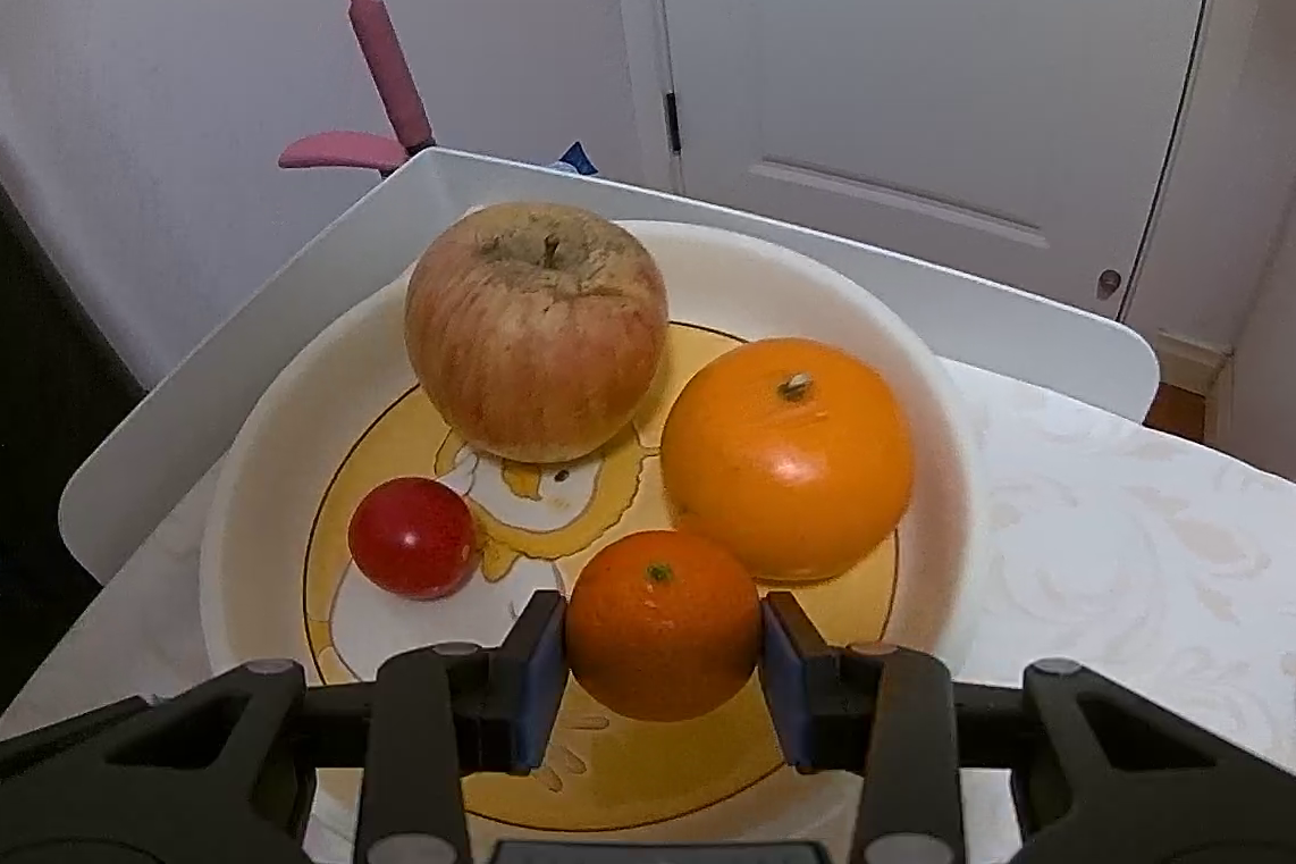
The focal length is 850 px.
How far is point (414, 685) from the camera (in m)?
0.088
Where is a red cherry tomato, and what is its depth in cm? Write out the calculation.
Pixel: (409, 529)
Edges: (397, 594), (429, 479)
Apparent span = sqrt((429 - 397)^2 + (594 - 479)^2) = 119 px
Actual span: about 3.1 cm
Depth = focal length * actual span / apparent span = 850 * 3.1 / 119 = 22.1 cm
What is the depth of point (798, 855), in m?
0.057
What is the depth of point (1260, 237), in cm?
94.2
